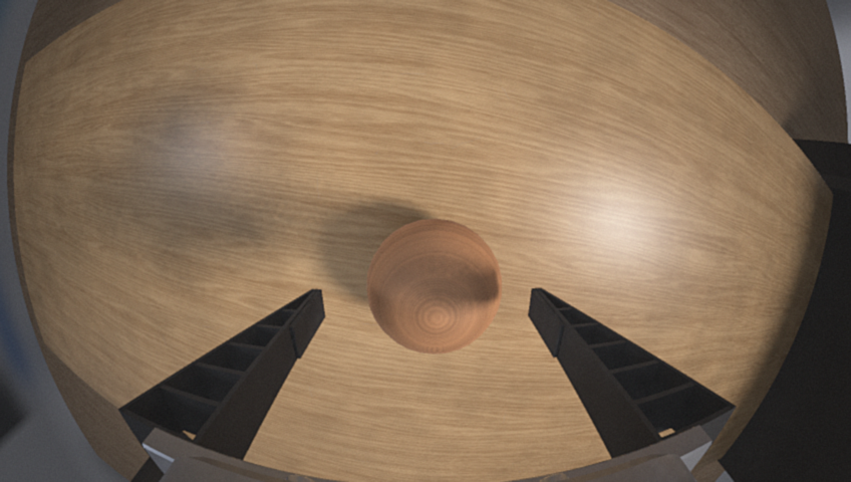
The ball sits 0.3 in from the gripper's fingertips.
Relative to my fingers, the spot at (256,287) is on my left.
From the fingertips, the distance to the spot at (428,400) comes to 5.1 in.
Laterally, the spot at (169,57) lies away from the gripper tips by 7.7 in to the left.
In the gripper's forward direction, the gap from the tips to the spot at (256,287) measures 2.6 in.
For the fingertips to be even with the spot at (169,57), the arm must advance 2.7 in.
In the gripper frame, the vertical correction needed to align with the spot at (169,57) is 6.0 in up.
